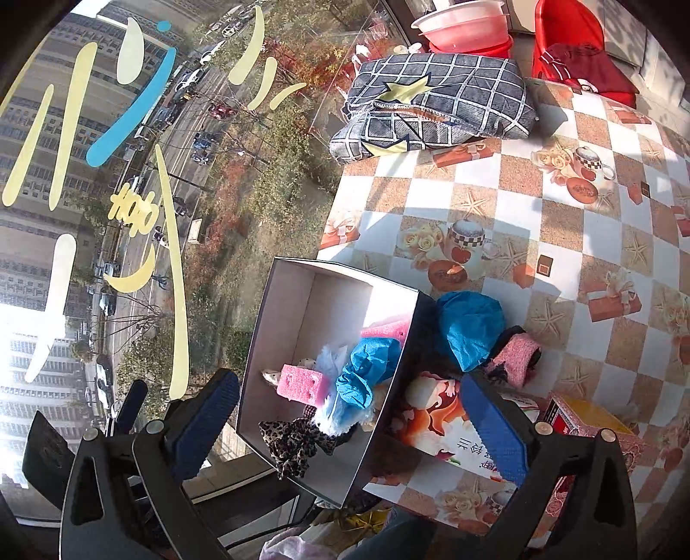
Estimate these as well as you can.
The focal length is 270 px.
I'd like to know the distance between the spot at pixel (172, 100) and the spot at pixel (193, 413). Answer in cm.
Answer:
41.0 cm
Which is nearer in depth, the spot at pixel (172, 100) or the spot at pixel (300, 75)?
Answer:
The spot at pixel (172, 100)
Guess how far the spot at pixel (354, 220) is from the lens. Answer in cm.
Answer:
41.4 cm
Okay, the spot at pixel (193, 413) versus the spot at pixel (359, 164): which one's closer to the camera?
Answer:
The spot at pixel (193, 413)
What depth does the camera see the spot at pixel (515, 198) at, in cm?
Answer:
29.3 cm
